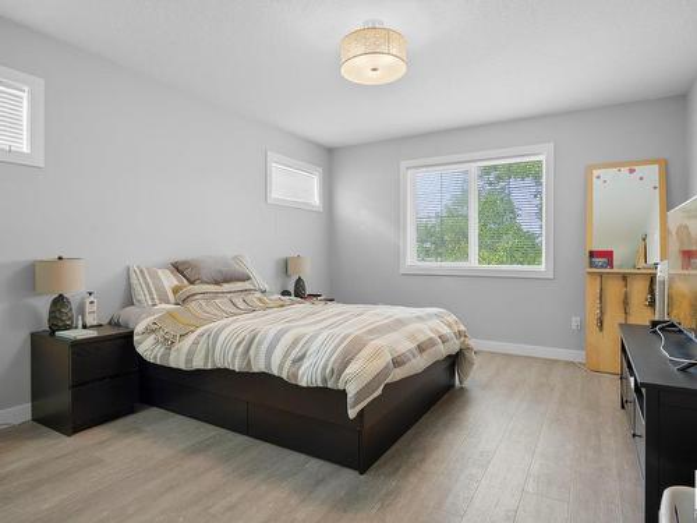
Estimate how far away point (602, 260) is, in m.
4.012
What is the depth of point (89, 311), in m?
2.969
